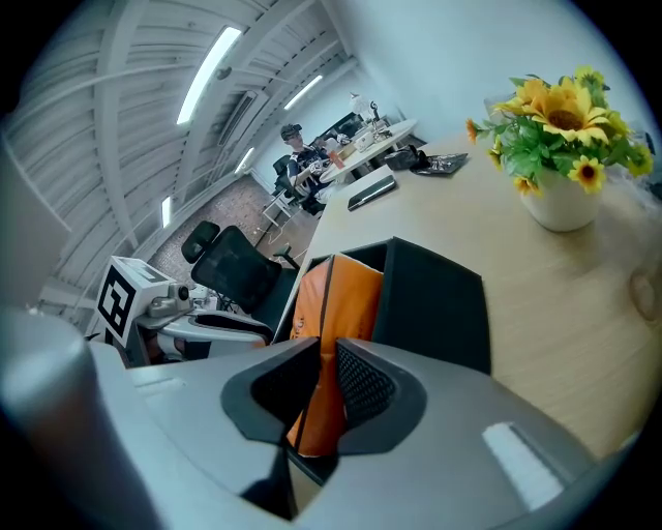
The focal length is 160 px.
**Question:** Distance of the point at 356,280 from the lens in cm? Digits only.
**Answer:** 12.7

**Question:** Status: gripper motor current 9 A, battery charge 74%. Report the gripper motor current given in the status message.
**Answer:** 9 A

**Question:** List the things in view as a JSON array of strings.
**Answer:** ["gripper", "orange pouch", "black box", "potted sunflowers", "table", "dark flat rectangular object", "black plastic bag", "office chair", "box with a black and white marker", "person", "ceiling lights"]

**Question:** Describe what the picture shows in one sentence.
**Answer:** A gripper holds an orange item at a black box beside a wooden table with a pot of flowers, in an office where a person sits in the background.

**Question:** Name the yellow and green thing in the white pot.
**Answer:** A bunch of sunflowers

**Question:** Range to the container at 434,299 in cm? Digits only.
**Answer:** 11.6

